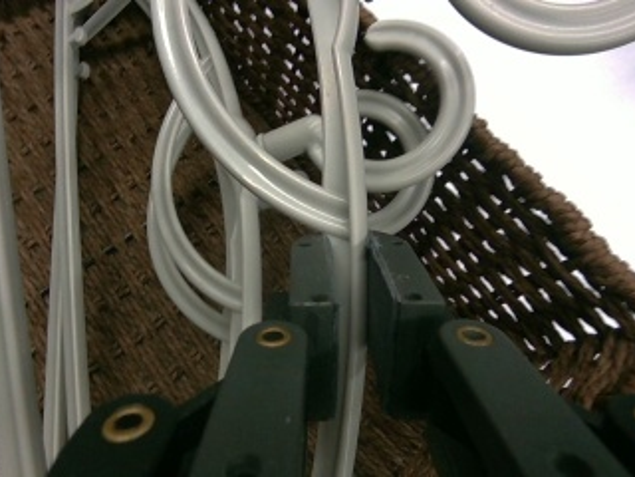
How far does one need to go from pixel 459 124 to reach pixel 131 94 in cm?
21.2

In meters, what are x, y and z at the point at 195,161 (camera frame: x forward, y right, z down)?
(0.256, -0.073, -0.045)

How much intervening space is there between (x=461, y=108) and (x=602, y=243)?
0.067m

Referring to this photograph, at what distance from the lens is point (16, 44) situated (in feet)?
0.851

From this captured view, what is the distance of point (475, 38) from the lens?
367 millimetres

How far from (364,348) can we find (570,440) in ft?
0.159

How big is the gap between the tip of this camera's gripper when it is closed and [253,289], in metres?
0.045

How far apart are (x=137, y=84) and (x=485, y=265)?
0.748 ft

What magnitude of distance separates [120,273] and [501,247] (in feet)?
0.606

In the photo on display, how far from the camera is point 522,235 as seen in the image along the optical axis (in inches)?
6.48

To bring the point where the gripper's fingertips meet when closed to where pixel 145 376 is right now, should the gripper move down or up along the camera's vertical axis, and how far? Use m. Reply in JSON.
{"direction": "down", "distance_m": 0.060}

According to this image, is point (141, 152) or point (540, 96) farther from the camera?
point (540, 96)

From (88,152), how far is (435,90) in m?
0.193

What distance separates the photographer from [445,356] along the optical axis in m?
0.066

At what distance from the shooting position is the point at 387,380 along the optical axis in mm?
77

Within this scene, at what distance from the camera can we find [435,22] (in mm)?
362

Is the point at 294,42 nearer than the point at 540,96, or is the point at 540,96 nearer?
the point at 294,42

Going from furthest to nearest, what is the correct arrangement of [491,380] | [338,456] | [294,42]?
1. [294,42]
2. [338,456]
3. [491,380]

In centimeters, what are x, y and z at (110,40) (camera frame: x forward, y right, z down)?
(27.5, -13.4, -12.8)

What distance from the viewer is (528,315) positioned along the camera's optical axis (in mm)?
186

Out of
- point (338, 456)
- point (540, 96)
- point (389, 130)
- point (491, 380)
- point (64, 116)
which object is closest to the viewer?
point (491, 380)

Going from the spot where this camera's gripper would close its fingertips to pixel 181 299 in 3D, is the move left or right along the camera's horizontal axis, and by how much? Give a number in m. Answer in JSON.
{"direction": "left", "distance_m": 0.068}

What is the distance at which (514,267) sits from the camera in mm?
177

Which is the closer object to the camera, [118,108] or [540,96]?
[118,108]

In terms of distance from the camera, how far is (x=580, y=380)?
0.159 m

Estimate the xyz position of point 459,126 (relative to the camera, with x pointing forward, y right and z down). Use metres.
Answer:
(0.132, 0.043, -0.034)

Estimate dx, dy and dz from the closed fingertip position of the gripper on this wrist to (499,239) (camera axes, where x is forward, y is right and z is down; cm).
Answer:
(6.1, 6.5, -0.7)
